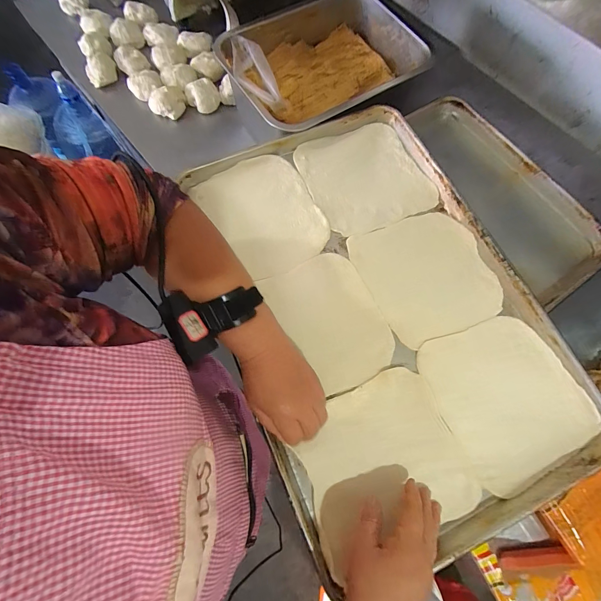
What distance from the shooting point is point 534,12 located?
0.647 m

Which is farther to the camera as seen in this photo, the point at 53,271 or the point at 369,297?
the point at 369,297

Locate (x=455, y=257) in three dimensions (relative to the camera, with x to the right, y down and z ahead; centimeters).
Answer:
(23.6, -6.6, 45.9)

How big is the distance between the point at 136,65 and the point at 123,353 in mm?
751

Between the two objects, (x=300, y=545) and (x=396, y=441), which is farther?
(x=300, y=545)

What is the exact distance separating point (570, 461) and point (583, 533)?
135 mm

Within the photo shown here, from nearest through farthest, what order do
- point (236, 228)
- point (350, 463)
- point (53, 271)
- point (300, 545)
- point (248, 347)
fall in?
point (53, 271), point (248, 347), point (350, 463), point (236, 228), point (300, 545)

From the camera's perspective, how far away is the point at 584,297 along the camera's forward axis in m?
0.582

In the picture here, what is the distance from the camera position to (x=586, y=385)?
391 mm

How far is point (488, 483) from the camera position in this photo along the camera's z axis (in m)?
0.367

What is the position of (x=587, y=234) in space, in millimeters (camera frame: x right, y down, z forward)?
(483, -110, 507)

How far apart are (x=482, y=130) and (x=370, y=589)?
0.703 meters

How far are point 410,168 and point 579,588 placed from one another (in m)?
0.637

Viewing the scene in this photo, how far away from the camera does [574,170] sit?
2.202 feet

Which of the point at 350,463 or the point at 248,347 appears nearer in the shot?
the point at 248,347

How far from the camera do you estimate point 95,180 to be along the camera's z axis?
0.251m

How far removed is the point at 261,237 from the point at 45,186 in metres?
0.280

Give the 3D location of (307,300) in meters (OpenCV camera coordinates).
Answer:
(0.010, 0.000, 0.434)

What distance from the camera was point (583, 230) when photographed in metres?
0.508

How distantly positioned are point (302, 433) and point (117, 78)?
0.858 m

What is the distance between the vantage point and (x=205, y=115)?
67.5 centimetres

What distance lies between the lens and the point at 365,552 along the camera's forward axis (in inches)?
11.12

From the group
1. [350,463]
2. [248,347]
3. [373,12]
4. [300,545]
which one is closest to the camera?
[248,347]
